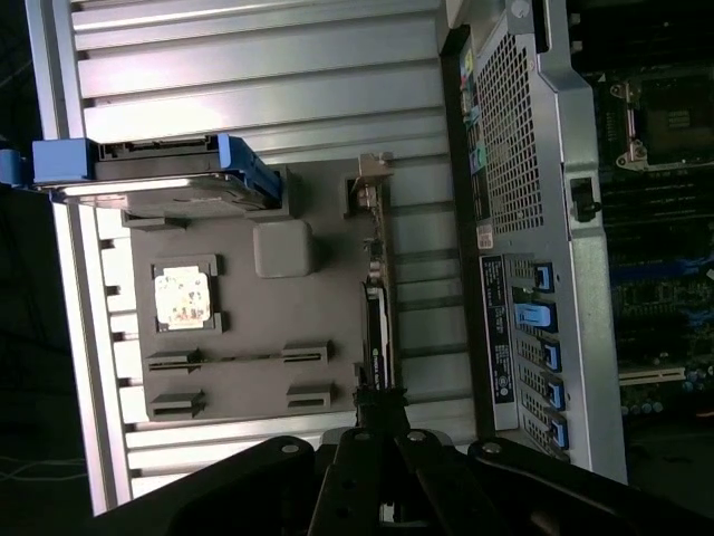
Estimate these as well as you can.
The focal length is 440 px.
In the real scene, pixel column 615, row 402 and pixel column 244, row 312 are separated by 269 millimetres, point to point.
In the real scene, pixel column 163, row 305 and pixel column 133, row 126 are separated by 155 millimetres, point to point.
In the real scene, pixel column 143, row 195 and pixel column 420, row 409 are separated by 268 millimetres, point to point.
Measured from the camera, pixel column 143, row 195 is 233 millimetres away.
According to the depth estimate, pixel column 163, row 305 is 350 millimetres from the camera.
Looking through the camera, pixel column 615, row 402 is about 200 millimetres away.
